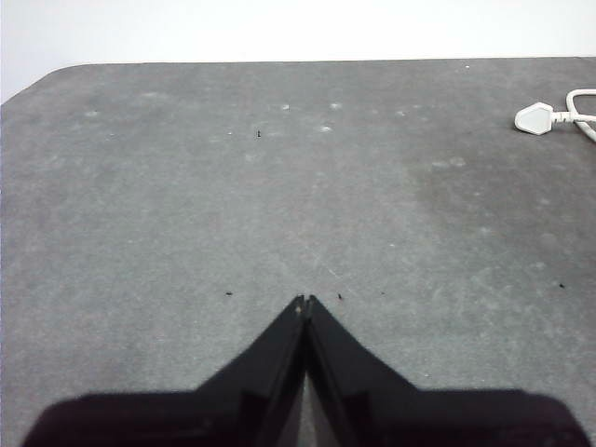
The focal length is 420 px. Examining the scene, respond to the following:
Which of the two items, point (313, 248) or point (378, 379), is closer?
point (378, 379)

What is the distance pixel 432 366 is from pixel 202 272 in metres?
0.160

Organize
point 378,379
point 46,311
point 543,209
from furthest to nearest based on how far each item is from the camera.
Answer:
point 543,209 > point 46,311 > point 378,379

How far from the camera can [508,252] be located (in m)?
0.307

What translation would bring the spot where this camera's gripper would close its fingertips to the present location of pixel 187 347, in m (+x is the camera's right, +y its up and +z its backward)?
(-0.068, -0.041, -0.120)

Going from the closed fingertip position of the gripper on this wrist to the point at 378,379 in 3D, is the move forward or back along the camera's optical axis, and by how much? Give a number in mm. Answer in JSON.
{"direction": "back", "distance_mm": 41}

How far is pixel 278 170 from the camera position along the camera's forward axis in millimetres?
407

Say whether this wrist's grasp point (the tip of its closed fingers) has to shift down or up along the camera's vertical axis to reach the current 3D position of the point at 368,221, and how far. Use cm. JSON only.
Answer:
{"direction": "up", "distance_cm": 3.2}

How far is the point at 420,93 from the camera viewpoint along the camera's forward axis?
1.869 feet

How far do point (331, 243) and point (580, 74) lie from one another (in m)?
0.551

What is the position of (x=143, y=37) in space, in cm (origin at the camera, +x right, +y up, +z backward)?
(-25.2, 29.1, -66.4)

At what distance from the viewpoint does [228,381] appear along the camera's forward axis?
0.082 metres

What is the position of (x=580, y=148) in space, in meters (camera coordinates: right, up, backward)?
(0.283, 0.078, -0.437)

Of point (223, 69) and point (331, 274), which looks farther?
point (223, 69)

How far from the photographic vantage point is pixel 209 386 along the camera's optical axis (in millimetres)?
82

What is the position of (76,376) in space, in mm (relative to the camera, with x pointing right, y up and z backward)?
(-123, -82, -228)

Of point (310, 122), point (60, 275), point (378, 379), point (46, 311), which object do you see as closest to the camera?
point (378, 379)

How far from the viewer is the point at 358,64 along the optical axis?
67.3 centimetres

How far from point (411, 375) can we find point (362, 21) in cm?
58.9

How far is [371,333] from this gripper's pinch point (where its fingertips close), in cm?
13.6

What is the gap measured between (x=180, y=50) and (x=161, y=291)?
52.2cm

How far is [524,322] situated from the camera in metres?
0.256

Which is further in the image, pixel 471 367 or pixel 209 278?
pixel 209 278

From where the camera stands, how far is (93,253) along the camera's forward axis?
1.015 feet

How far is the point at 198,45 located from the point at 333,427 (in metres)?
0.696

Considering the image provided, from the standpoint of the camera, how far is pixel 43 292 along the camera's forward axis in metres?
0.278

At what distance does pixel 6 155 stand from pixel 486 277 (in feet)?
1.530
